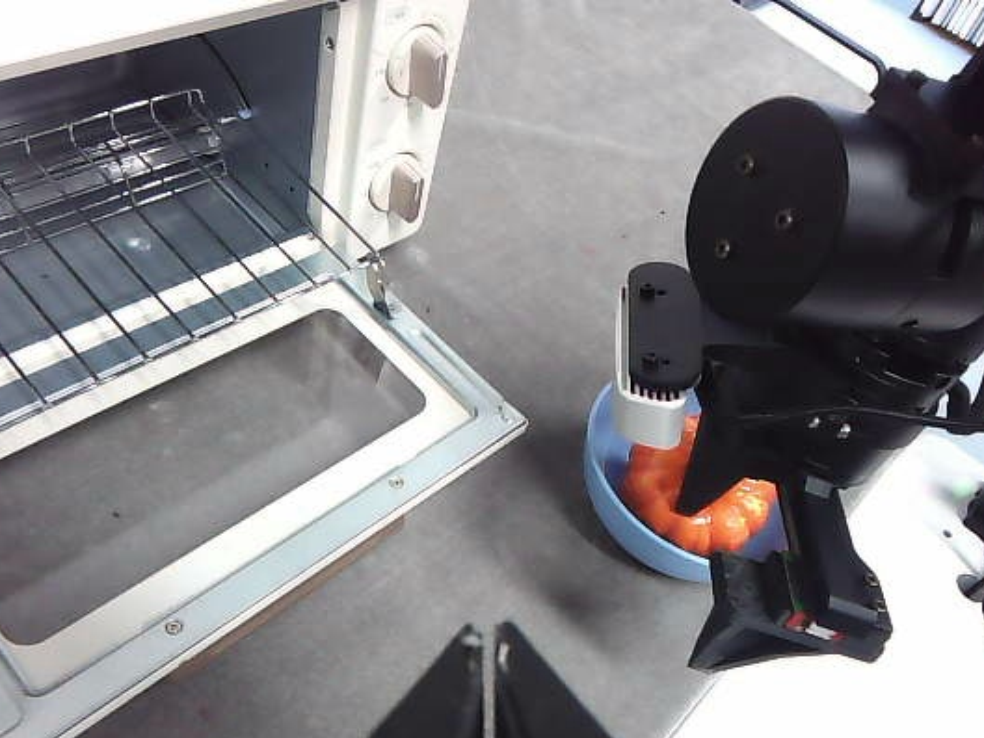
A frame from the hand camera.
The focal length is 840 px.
Sideways, where's the orange pumpkin at (726, 525) compared to the fingertips?
Answer: right: 12.4 cm
Work out how far the gripper fingertips are from the blue bowl at (607, 450).
Answer: 35.4 cm
Depth estimate for the orange pumpkin at (726, 525), please.
Answer: 44.3 cm
